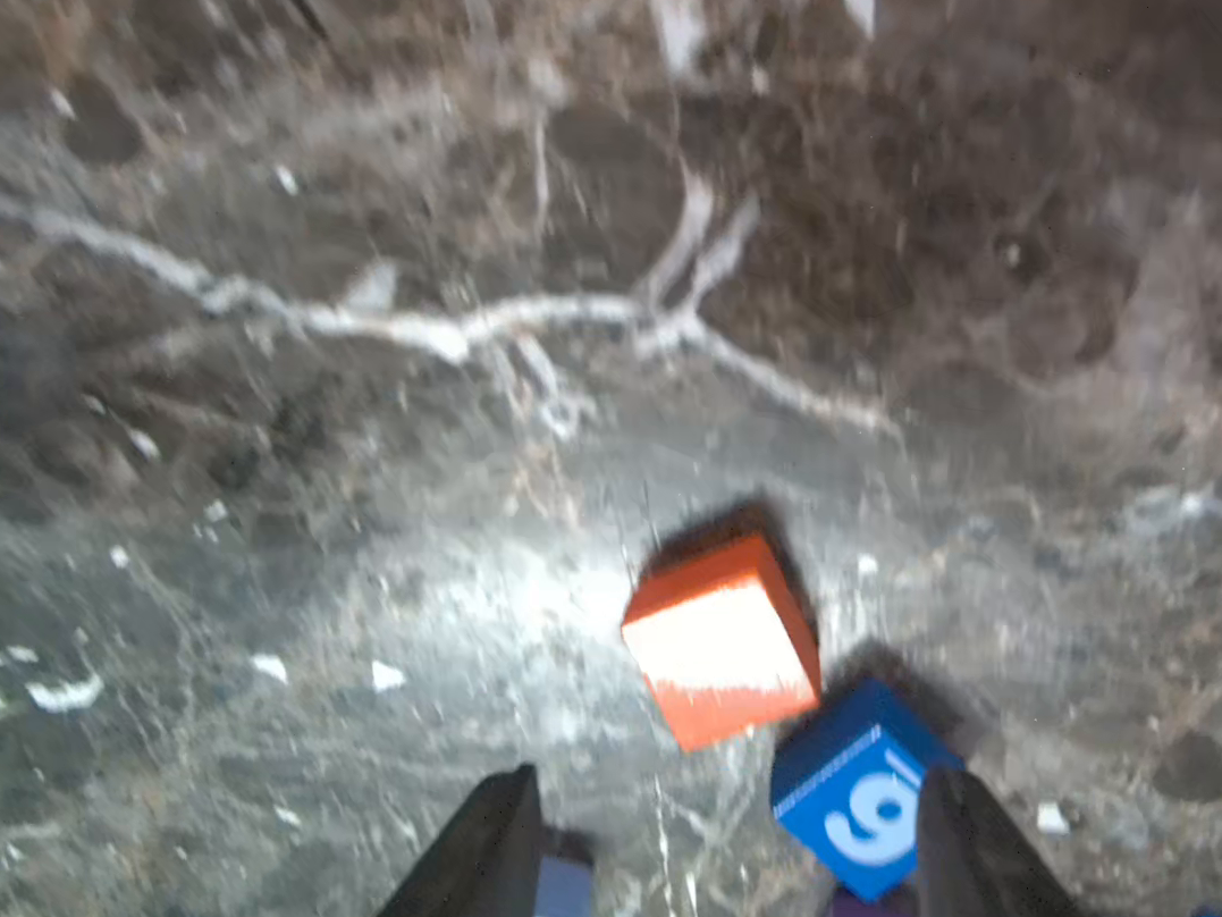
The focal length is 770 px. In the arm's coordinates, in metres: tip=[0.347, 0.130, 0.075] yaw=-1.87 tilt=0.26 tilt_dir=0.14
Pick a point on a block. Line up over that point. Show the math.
Block: pixel (718, 633)
Spot straight below the gripper: (755, 609)
Gap right in the image ≈ -0.007 m
Gap up in the image ≈ -0.005 m
Image right, in the arm's axes = (cos(yaw), sin(yaw)) = (cos(-1.87), sin(-1.87)) = (-0.295, -0.956)
Image up, in the arm's axes = (-sin(yaw), cos(yaw)) = (0.956, -0.295)
Move = gap right · image right + gap up · image up = -0.007 · (-0.295, -0.956) + (-0.005) · (0.956, -0.295) = (-0.003, 0.008) m
Target = tip + move = (0.347, 0.130) + (-0.003, 0.008) = (0.344, 0.138) m
Length of the move = √((-0.003)² + 0.008²) = 0.009 m
Lined up already (within 0.02 m)? 0.009 < 0.02, so yes
